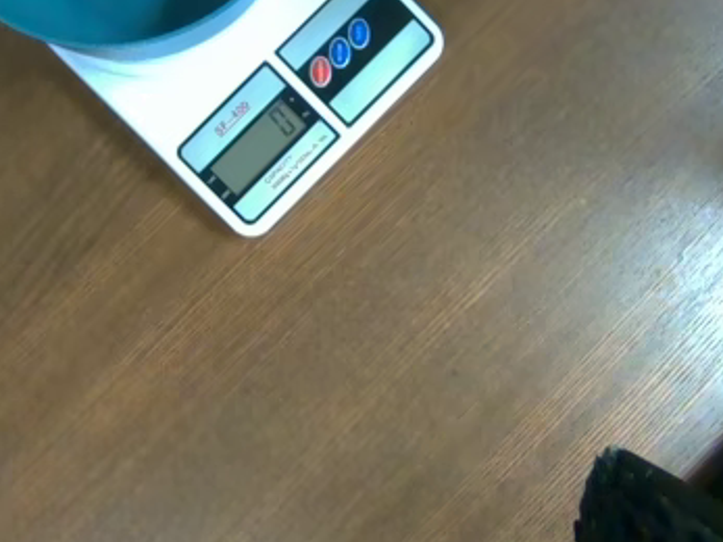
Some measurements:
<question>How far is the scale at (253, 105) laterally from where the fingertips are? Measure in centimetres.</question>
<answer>Probably 1.5 cm left.</answer>
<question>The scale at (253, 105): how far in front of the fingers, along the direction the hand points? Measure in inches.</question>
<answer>10.9 in ahead.</answer>
